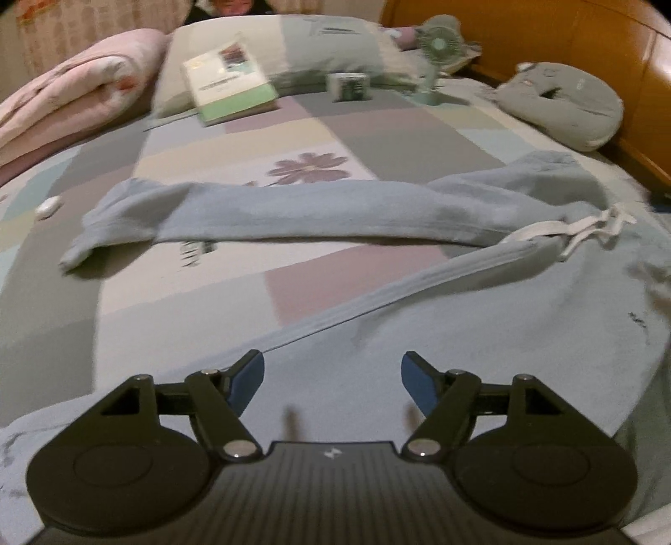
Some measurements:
Work out how far the book @ (228, 84) is from the camera's viewpoint.
~21.6 inches
Camera-to-grey neck cushion @ (562, 102) range?
~20.2 inches
If I drew a straight line from the white drawstring @ (587, 228) to the green fan @ (438, 45), how long would it be?
~20.5 inches
Tell me how far into the scene the small box @ (350, 85) sits, measured from the camera.
~22.3 inches
For this image, determine the depth of the spot at (404, 189).
~12.0 inches
Check if the white drawstring @ (587, 228) is closer to camera than the green fan @ (438, 45). True or false?
true
Compute the norm of the vector from the small box @ (350, 85) to the spot at (404, 189).
~16.4 inches
Estimate the real-world distance between the pillow @ (293, 45) and the grey neck cushion @ (562, 102).
~26.4 inches
